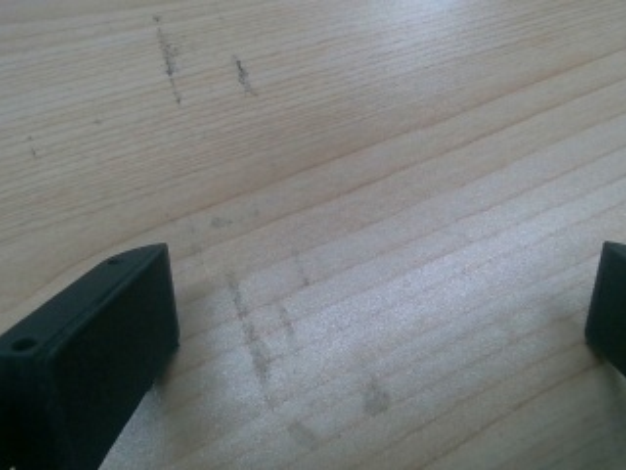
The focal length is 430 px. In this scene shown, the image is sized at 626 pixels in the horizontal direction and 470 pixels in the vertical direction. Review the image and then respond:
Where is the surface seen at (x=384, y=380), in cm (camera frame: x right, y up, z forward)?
(1.6, -3.2, 9.3)

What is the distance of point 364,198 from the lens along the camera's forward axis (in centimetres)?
11.3

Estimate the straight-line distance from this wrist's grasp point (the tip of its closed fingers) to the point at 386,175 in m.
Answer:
0.024

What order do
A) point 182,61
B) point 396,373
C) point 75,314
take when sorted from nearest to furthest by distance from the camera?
point 75,314
point 396,373
point 182,61

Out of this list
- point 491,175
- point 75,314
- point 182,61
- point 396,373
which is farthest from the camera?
point 182,61

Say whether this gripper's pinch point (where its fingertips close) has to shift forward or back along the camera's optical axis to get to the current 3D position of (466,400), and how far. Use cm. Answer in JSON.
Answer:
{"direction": "back", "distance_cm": 2.3}

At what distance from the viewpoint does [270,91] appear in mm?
131

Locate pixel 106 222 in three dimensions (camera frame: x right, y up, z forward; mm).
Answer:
(-54, 3, 114)

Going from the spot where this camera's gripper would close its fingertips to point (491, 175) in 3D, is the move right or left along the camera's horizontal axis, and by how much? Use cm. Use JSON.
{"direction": "right", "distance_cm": 3.3}

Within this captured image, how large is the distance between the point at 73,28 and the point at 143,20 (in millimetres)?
24

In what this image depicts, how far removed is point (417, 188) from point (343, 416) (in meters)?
0.060

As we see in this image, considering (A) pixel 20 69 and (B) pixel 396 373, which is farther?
(A) pixel 20 69

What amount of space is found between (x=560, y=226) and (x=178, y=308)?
9.8 centimetres

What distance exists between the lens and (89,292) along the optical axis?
0.220ft

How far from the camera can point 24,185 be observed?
12.1 centimetres

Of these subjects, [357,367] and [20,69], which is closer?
[357,367]

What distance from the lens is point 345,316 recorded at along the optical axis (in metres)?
0.099

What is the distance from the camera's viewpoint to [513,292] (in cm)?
9.9

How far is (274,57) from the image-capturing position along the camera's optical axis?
13.6cm

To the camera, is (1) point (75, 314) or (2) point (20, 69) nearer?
(1) point (75, 314)

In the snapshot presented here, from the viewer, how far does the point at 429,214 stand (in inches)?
4.31

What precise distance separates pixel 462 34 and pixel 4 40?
0.499ft

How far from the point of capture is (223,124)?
12.6 centimetres

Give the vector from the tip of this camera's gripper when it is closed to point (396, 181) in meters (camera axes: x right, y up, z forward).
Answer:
(0.007, 0.022, 0.002)

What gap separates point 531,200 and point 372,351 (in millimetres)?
59

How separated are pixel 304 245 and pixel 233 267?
18 mm

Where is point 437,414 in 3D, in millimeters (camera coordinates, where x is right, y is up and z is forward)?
(27, -38, 89)
